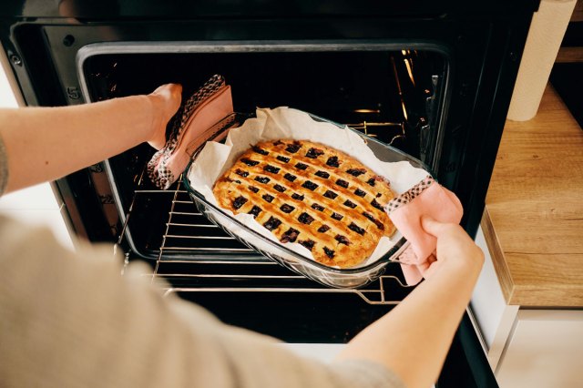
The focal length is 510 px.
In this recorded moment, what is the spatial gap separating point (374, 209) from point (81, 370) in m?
0.80

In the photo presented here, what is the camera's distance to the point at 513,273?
2.91 ft

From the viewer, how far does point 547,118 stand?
1.17 metres

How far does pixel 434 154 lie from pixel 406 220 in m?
0.17

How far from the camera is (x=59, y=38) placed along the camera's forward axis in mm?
831

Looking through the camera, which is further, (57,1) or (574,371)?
(574,371)

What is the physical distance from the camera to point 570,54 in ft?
4.11

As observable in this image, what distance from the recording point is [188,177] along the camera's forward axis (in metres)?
1.07

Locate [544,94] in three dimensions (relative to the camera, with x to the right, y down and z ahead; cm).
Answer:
(61, -24, 123)

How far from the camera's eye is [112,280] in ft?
1.24

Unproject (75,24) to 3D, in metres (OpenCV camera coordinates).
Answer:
(-0.34, -0.27, 0.81)

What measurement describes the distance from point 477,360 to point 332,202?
41cm

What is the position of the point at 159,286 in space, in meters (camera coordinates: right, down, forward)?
(-0.29, 0.20, 1.12)

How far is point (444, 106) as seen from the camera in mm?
870

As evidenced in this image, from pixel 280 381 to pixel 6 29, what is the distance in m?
0.71

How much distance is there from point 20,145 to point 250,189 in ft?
1.69

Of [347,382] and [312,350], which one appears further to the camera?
[312,350]

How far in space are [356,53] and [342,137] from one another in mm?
194

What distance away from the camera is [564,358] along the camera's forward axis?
3.26 feet

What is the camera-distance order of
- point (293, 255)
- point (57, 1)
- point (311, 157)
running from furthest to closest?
1. point (311, 157)
2. point (293, 255)
3. point (57, 1)

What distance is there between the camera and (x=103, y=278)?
1.23ft

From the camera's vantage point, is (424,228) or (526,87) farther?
(526,87)

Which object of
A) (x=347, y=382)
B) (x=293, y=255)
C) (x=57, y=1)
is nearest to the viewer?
(x=347, y=382)
